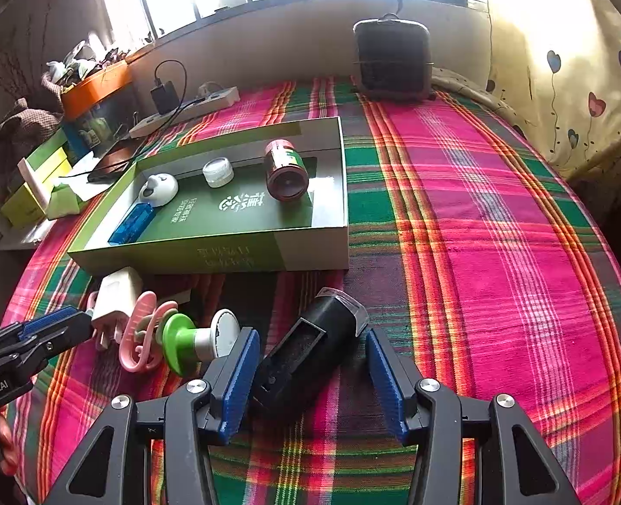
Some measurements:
Which is farther from the spot the photo was taken from, point (314, 81) or the black cylinder at (307, 354)?
Point (314, 81)

Can you tell how far the green box tray at (225, 254) is from the camera? Don't use digits.
Fifteen centimetres

Let me know the depth of the black heater at (392, 58). Don't use digits.
Twenty-nine centimetres

Checking: how far is the green-and-white knob at (195, 338) from my camera right now? Don't use digits.
Eleven centimetres

how much deeper in the frame is the plaid cloth at (485, 236) than point (464, 394)
Don't use digits.
Six centimetres

How far away from the viewer does point (402, 368) sit? Don't use digits.
Eight centimetres

As seen in the photo, which lies farther from the camera: point (292, 335) or point (390, 393)?
Point (292, 335)

Which is closer: point (195, 337), point (149, 314)?
Point (195, 337)

